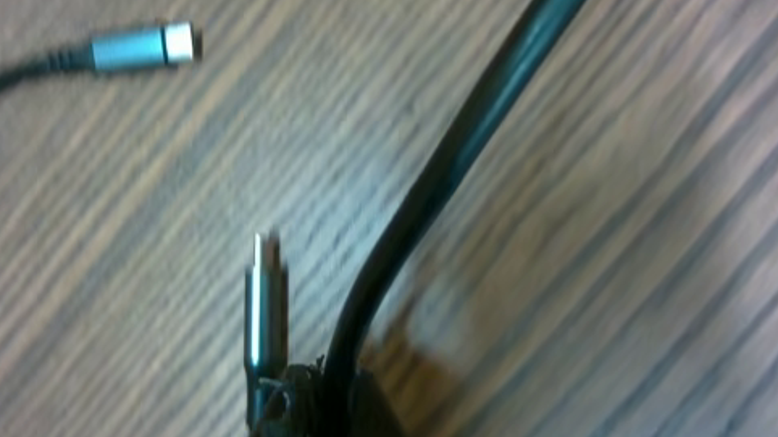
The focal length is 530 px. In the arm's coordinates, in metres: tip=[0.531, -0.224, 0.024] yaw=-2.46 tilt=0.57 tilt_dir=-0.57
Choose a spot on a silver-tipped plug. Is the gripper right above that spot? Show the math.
Silver-tipped plug: at (267, 308)
Spot straight below the gripper: (364, 365)
Error right in the image ≈ -0.023 m
Error up in the image ≈ 0.012 m
Image right, in the arm's axes = (cos(yaw), sin(yaw)) = (cos(-2.46), sin(-2.46)) = (-0.777, -0.630)
Image up, in the arm's axes = (-sin(yaw), cos(yaw)) = (0.630, -0.777)
Move = error right × image right + error up × image up = -0.023 × (-0.777, -0.630) + 0.012 × (0.630, -0.777) = (0.025, 0.005) m
Goal = tip + move = (0.531, -0.224) + (0.025, 0.005) = (0.556, -0.219) m
Distance to move = √(0.025² + 0.005²) = 0.025 m
Lined up (within 0.02 m)? 0.025 ≥ 0.02, so no
